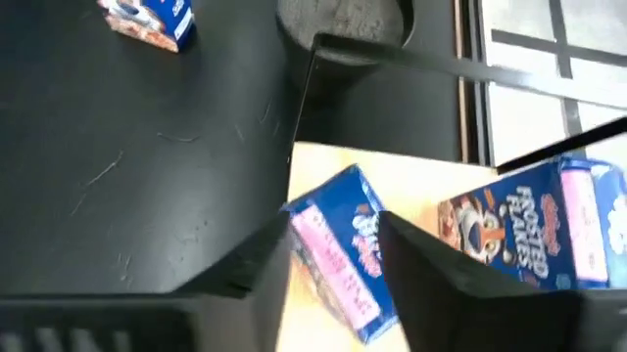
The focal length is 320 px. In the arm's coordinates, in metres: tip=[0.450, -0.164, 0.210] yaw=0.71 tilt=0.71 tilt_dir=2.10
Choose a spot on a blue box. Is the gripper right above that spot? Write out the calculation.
Blue box: pixel (155, 21)
Spot straight below the gripper: (324, 242)
Gap right in the image ≈ -0.136 m
Gap up in the image ≈ 0.212 m
Image right, in the arm's axes = (cos(yaw), sin(yaw)) = (cos(0.71), sin(0.71)) = (0.758, 0.652)
Image up, in the arm's axes = (-sin(yaw), cos(yaw)) = (-0.652, 0.758)
Move = gap right · image right + gap up · image up = -0.136 · (0.758, 0.652) + 0.212 · (-0.652, 0.758) = (-0.241, 0.072) m
New position = tip + move = (0.450, -0.164) + (-0.241, 0.072) = (0.209, -0.092) m
Distance to move = √((-0.241)² + 0.072²) = 0.252 m
Lined up (within 0.02 m)? 0.252 ≥ 0.02, so no
